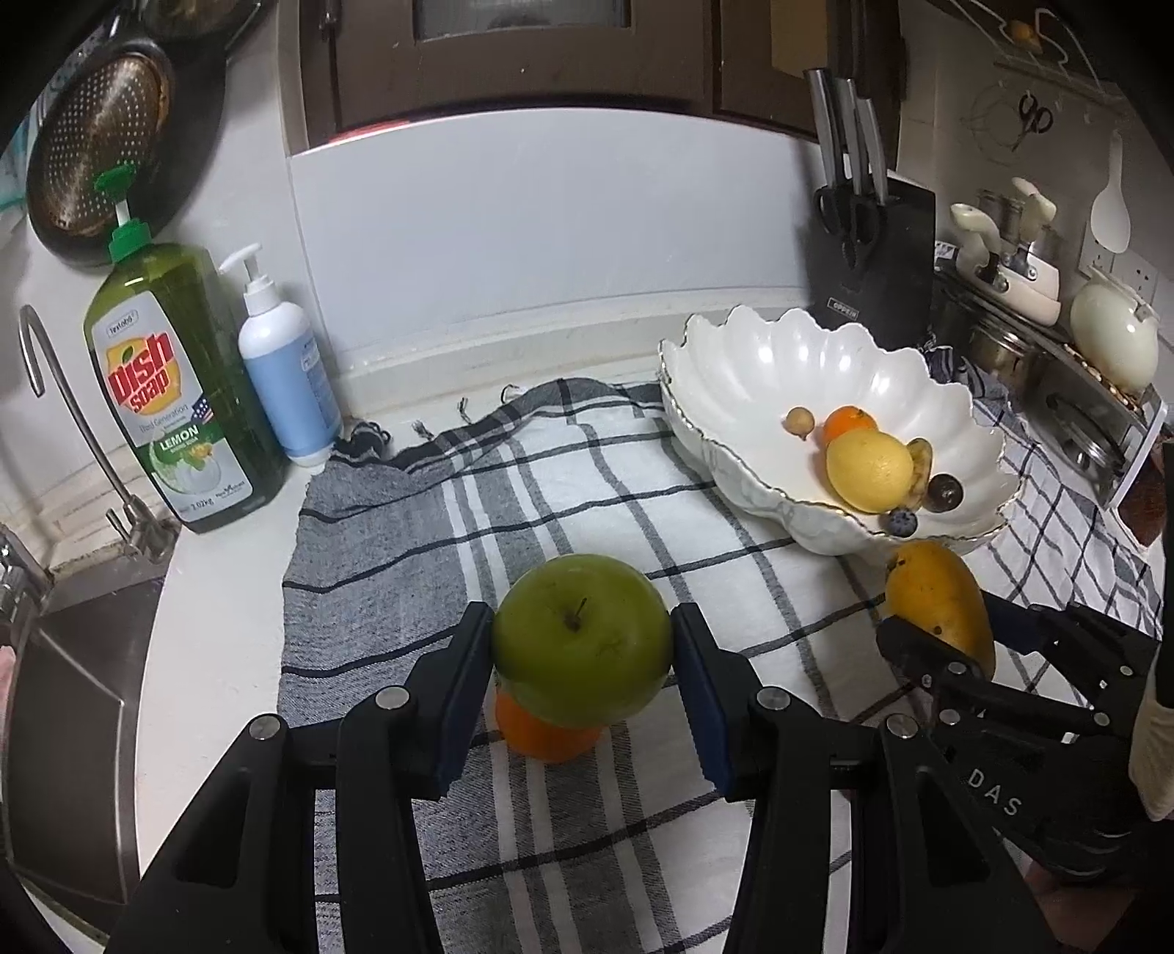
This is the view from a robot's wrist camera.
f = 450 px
<question>Checking: how far is the white pump bottle from my camera right now (inches)? Leave out the unit.</question>
<answer>10.4</answer>
<question>The green apple located at (581,639) from the black knife block located at (873,257), distance (inches)? Leave out the unit.</question>
<answer>18.0</answer>
<question>Calculate the distance from the white pump bottle located at (282,368) to the checked cloth located at (558,485). Use inches. Leave out the unit.</question>
<answer>8.7</answer>
